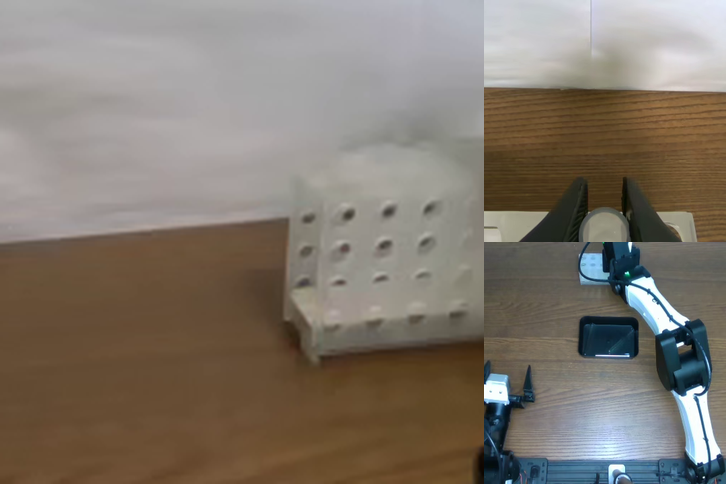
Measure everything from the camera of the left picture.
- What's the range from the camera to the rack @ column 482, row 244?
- 50.0 cm from the camera.
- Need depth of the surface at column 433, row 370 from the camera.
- Depth: 49.4 cm.
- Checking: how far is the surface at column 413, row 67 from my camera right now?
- It's roughly 65.9 cm from the lens.
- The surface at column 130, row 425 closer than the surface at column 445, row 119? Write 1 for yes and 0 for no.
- 1
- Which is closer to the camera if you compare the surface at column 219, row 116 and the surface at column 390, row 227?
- I'd say the surface at column 390, row 227.
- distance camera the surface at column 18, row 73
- About 58.6 cm from the camera.
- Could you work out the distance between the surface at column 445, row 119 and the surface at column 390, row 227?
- ~22.0 cm
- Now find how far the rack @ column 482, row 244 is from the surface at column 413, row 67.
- Best guess: 19.7 cm.
